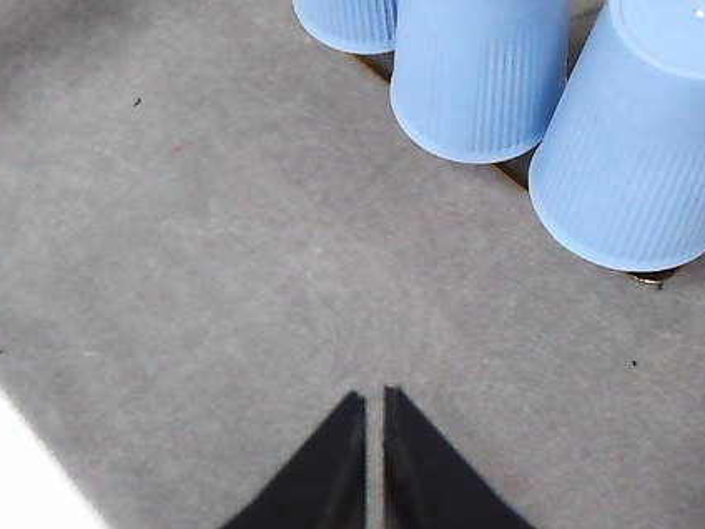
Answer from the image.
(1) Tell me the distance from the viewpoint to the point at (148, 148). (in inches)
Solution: About 16.6 in
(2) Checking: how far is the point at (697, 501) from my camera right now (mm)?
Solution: About 312 mm
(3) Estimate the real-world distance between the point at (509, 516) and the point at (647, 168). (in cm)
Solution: About 19.7 cm
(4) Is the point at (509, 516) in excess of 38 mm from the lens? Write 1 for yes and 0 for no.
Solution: 1
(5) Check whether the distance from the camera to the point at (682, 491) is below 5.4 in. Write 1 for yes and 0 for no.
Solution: 0
